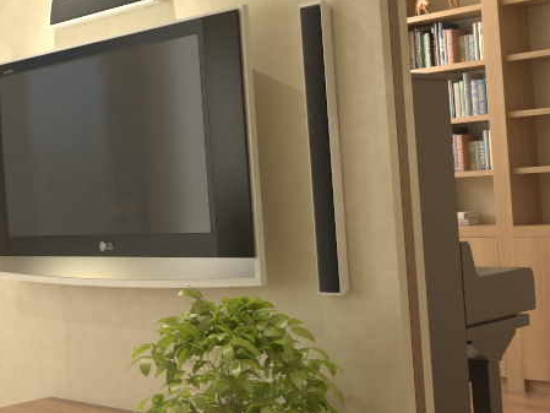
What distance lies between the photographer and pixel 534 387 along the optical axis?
19.4 feet

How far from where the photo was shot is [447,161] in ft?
11.0

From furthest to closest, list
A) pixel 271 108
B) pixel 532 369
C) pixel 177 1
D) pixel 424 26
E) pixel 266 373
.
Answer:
pixel 424 26 → pixel 532 369 → pixel 177 1 → pixel 271 108 → pixel 266 373

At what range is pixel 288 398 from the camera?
113 inches

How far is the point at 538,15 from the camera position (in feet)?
19.9

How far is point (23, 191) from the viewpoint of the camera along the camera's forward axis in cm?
367

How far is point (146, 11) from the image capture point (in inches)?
132

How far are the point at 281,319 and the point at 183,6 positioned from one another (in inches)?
41.3

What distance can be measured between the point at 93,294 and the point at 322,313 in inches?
39.7

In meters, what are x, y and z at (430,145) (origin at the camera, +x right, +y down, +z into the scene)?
(0.46, -0.18, 3.29)

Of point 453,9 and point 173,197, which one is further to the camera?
point 453,9

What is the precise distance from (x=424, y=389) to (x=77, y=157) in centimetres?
134

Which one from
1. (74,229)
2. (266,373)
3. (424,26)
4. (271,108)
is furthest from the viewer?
(424,26)

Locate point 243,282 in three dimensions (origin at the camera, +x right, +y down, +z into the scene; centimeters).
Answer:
(-9, 21, 298)

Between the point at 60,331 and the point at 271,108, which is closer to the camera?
the point at 271,108

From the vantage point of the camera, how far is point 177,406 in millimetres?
2614

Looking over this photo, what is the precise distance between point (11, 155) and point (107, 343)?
0.74 meters

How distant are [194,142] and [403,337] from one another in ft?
2.64

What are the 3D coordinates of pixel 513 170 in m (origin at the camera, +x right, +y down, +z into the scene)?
(1.26, -0.19, 5.92)

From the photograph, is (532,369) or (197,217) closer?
(197,217)

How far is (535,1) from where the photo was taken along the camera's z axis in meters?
5.87

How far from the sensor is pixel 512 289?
3.58 m

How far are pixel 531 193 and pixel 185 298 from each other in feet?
10.6
